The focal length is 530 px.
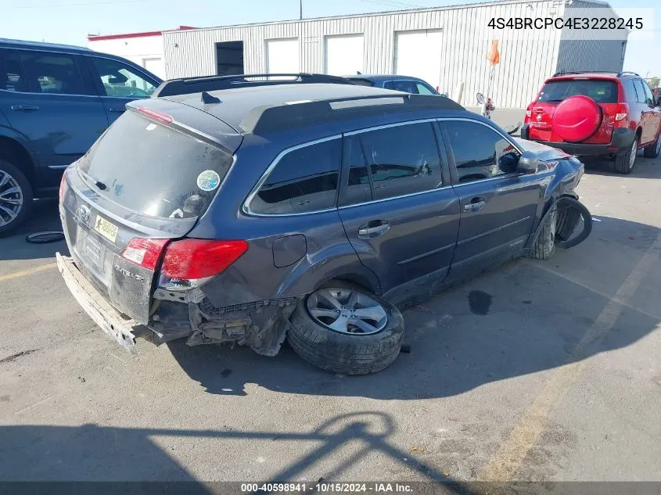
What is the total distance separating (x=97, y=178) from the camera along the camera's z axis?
137 inches

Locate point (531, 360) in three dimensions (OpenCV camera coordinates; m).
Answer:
(1.43, 0.80, 3.74)

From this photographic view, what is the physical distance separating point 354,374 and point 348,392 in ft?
0.55

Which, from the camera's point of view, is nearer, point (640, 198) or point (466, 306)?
point (466, 306)

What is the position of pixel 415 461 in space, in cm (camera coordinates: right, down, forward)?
(44, 111, 274)

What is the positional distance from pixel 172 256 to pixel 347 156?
1309 millimetres

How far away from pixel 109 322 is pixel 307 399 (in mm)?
1243

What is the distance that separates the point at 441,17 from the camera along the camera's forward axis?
21.7m

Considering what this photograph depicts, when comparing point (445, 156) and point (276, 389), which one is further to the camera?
point (445, 156)

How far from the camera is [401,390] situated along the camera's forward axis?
334 cm

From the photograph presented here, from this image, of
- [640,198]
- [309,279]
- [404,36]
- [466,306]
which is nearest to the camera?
[309,279]

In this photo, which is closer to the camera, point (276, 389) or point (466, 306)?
point (276, 389)

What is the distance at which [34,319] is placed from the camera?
403 centimetres

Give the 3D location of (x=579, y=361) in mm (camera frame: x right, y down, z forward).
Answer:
(1760, 808, 3734)

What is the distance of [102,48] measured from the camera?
125ft

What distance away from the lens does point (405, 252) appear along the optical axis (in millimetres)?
3799

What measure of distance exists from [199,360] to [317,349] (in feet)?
2.79

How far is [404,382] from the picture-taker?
3420 mm

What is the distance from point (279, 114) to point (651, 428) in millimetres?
2836

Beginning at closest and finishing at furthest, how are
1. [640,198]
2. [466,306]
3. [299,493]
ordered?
[299,493] < [466,306] < [640,198]

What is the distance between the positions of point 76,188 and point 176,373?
141cm

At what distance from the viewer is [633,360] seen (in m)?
3.76

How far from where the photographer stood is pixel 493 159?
453 centimetres
